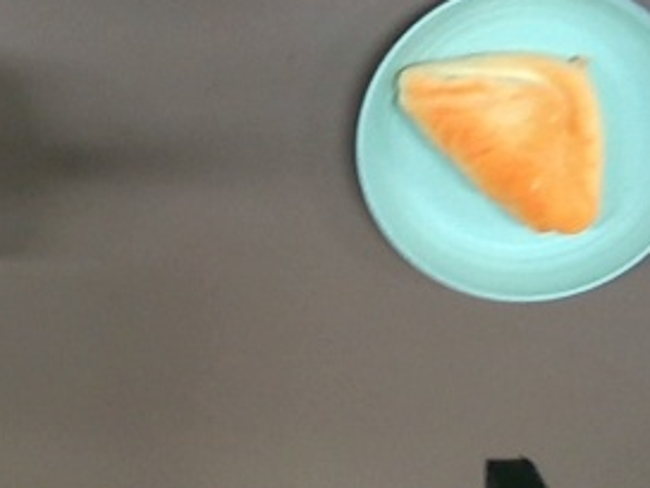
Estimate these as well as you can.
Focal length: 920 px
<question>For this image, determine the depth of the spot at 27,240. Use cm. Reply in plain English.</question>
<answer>In this image, the depth of the spot at 27,240 is roughly 61.0 centimeters.</answer>
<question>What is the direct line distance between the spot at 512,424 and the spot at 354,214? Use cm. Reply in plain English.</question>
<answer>The segment joining the spot at 512,424 and the spot at 354,214 has a length of 18.5 centimeters.</answer>
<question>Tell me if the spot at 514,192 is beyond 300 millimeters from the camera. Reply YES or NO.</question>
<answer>YES.</answer>
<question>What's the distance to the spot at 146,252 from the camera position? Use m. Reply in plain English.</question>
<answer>The range from the camera to the spot at 146,252 is 0.609 meters.</answer>
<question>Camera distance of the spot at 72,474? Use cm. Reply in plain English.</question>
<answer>The distance between the lens and the spot at 72,474 is 68.3 centimeters.</answer>
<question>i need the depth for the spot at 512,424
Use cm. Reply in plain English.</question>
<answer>In camera coordinates, the spot at 512,424 has a depth of 64.5 centimeters.</answer>
